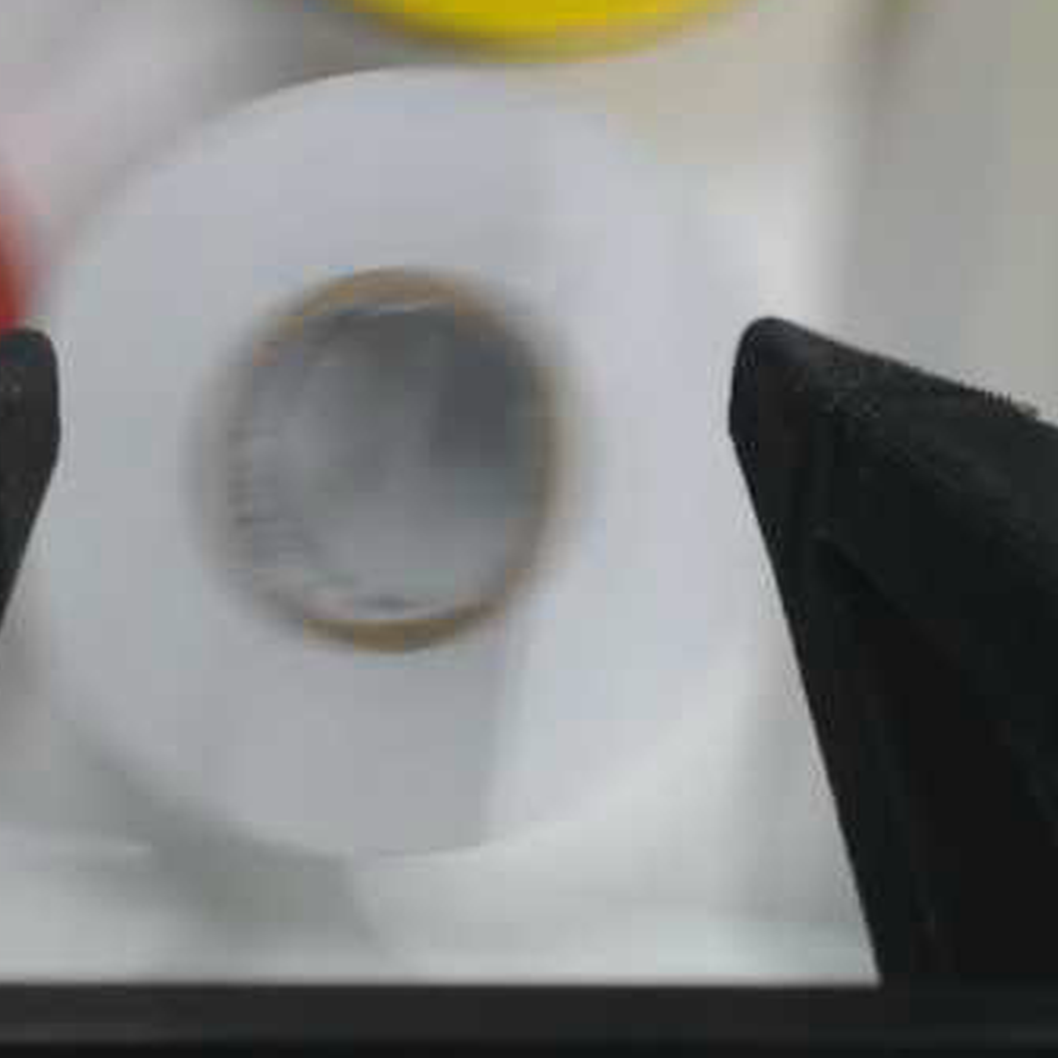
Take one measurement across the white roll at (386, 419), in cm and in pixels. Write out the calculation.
Actual span ≈ 7.4 cm
Edges: (386, 74), (386, 851)
Apparent span = 851 - 74 = 777 px
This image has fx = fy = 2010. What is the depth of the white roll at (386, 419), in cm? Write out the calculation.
Depth = focal length * actual span / apparent span = 2010 * 7.4 / 777 = 19.1 cm
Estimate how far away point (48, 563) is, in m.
0.193
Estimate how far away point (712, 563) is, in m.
0.194
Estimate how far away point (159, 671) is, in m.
0.192
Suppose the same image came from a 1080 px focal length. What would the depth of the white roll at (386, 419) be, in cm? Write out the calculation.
Depth = focal length * actual span / apparent span = 1080 * 7.4 / 777 = 10.3 cm
